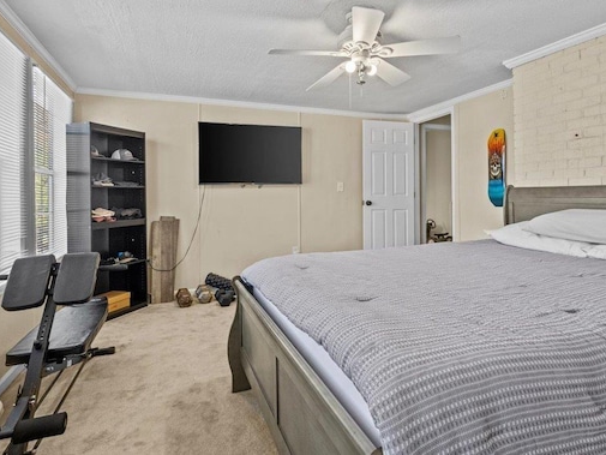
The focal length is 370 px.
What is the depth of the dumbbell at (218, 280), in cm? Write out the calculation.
Opposite edges: (205, 277), (232, 287)
Actual size ≈ 33.1 cm
Apparent size = √((232 - 205)² + (287 - 277)²) = 29 px
Distance = focal length · actual size / apparent size = 370 · 33.1 / 29 = 422.3 cm
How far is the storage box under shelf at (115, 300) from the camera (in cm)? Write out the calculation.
Opposite edges: (100, 295), (131, 295)
Actual size ≈ 30.4 cm
Apparent size = 131 - 100 = 31 px
Distance = focal length · actual size / apparent size = 370 · 30.4 / 31 = 362.8 cm
